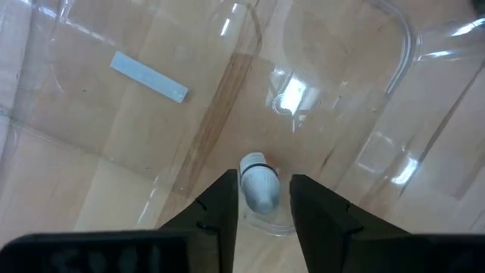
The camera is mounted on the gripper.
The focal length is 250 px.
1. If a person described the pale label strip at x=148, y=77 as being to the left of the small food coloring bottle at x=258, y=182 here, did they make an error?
no
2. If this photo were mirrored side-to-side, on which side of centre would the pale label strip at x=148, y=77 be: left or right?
right
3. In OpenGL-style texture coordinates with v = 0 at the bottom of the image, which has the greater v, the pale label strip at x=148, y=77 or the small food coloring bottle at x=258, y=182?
the pale label strip
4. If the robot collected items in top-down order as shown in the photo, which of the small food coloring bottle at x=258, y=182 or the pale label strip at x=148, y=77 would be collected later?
the small food coloring bottle
